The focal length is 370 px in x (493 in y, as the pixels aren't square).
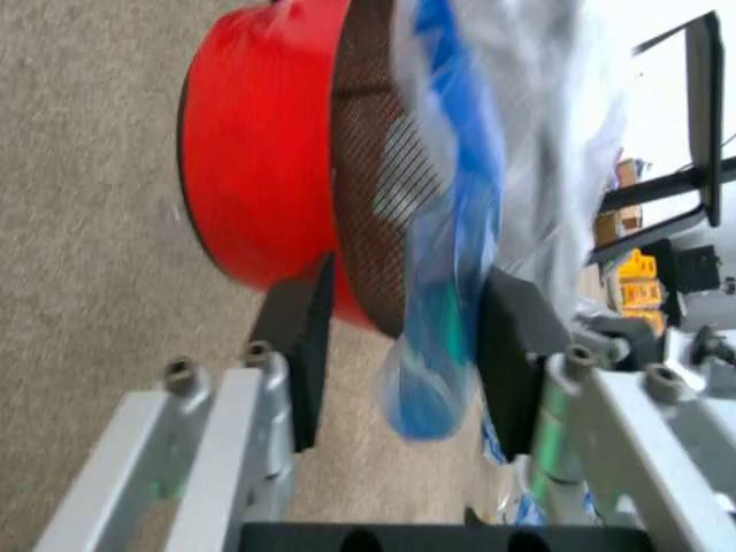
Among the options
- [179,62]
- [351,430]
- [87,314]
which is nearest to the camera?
[87,314]

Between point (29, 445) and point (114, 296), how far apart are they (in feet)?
0.339

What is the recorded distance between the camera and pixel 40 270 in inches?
11.65

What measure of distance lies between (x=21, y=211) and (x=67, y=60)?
11.4 cm

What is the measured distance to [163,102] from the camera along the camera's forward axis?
395 mm

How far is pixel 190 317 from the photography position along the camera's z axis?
38.9cm

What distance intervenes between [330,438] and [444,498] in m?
0.347

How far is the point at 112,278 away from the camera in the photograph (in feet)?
1.104

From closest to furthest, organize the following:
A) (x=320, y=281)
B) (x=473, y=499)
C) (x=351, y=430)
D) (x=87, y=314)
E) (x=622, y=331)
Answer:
(x=320, y=281), (x=622, y=331), (x=87, y=314), (x=351, y=430), (x=473, y=499)

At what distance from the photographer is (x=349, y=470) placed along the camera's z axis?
56.3 cm

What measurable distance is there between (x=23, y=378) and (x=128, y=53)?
0.248 m

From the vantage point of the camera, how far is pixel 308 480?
1.641 ft

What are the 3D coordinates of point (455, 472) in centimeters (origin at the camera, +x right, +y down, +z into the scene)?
(19.8, 31.8, 82.3)

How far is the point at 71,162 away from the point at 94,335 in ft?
0.383

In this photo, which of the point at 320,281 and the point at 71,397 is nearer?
the point at 320,281

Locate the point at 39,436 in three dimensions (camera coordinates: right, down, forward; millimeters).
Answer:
(-247, 89, 280)

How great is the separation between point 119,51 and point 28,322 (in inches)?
8.38

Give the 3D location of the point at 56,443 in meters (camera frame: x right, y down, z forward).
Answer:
(-0.240, 0.095, 0.287)

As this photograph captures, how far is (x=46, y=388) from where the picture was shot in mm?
287

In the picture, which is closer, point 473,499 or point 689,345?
point 689,345

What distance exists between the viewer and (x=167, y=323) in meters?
0.370

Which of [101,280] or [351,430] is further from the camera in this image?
[351,430]

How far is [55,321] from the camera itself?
29.8 centimetres
